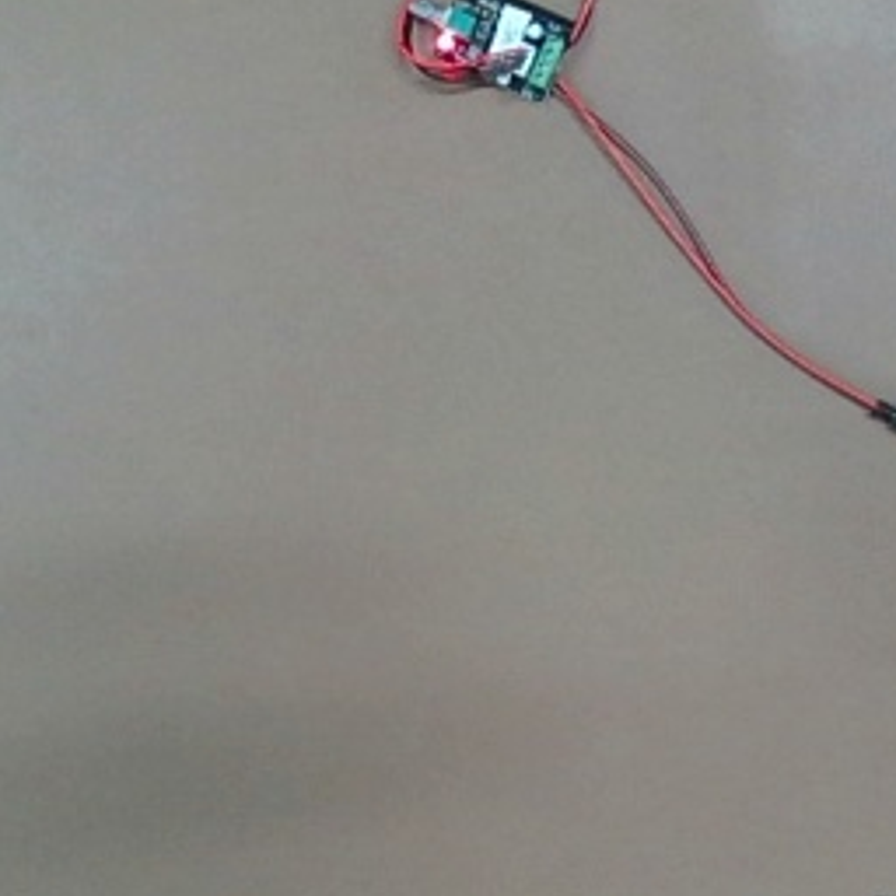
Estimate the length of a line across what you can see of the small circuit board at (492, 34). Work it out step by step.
Actual span ≈ 4.9 cm
Opposite edges: (444, 14), (557, 63)
Apparent span = √((557 − 444)² + (63 − 14)²) = 123 px
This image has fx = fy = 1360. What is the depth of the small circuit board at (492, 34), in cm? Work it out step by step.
Depth = focal length × actual span / apparent span = 1360 × 4.9 / 123 = 54.2 cm
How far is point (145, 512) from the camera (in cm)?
58.3
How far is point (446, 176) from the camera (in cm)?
56.3
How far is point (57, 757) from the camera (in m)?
0.597
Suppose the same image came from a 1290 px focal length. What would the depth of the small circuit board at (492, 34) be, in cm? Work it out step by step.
Depth = focal length × actual span / apparent span = 1290 × 4.9 / 123 = 51.4 cm
